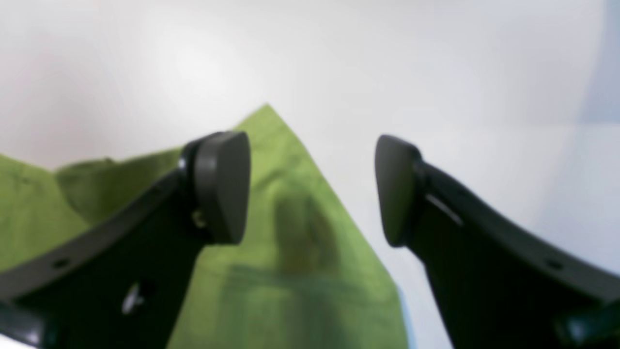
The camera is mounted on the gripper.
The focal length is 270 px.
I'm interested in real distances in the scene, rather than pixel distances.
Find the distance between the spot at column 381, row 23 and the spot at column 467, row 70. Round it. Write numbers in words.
Six centimetres.
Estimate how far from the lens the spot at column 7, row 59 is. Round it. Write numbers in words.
Eighteen centimetres.
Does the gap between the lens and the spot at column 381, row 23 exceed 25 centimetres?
No.
